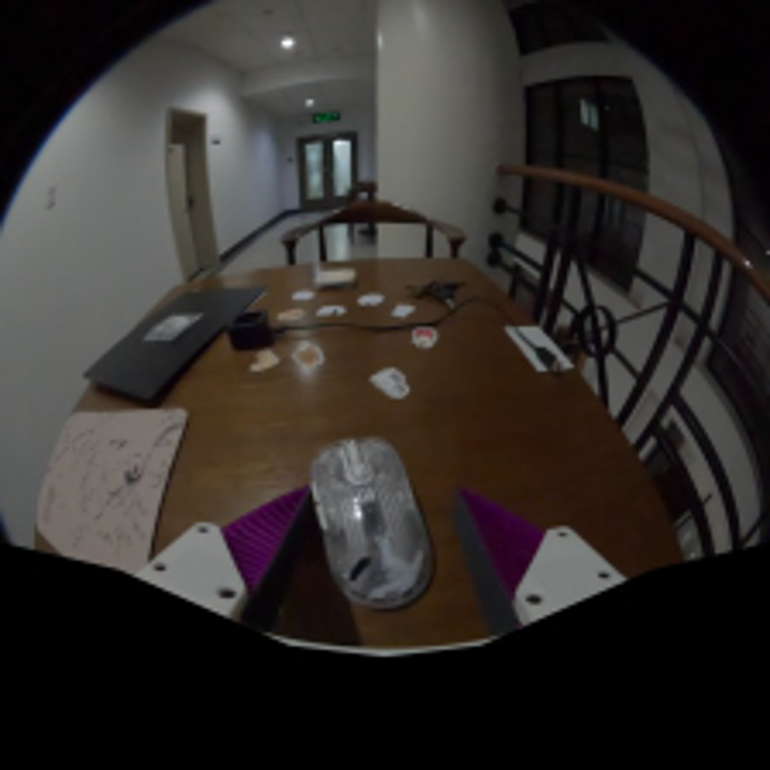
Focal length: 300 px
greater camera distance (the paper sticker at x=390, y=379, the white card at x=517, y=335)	The white card.
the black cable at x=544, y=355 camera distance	33.3 cm.
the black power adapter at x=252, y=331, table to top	3.2 cm.
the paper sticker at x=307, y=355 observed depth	33.9 cm.
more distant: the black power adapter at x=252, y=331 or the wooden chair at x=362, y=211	The wooden chair.
